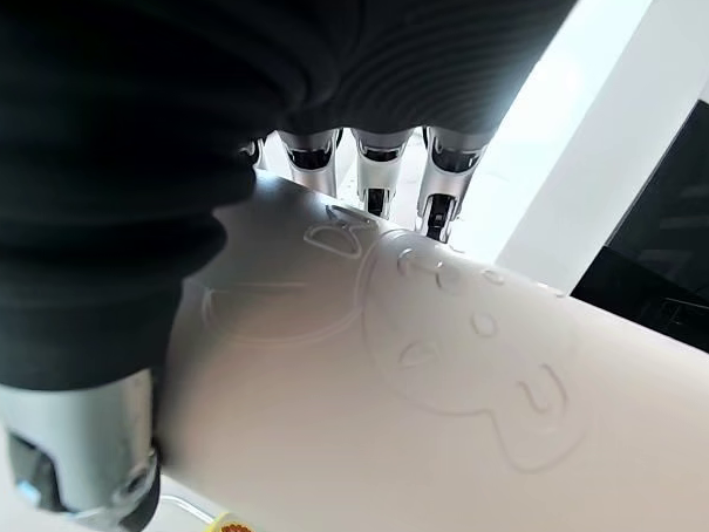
By my estimate, the spot at <216, 492> is 8.3 centimeters from the camera.
Looking through the camera, the spot at <433, 192> is about 13.0 centimeters away.
In the comparison between the spot at <149, 417> and the spot at <293, 189>, the closer to the camera is the spot at <149, 417>.
With the spot at <82, 374> set to zero depth, the spot at <271, 488> sits at 2.2 centimeters.
Seen from the camera, the spot at <7, 197> lies at a depth of 4.2 centimeters.
The vector from the spot at <7, 197> to the spot at <82, 374> has a length of 3.0 centimeters.
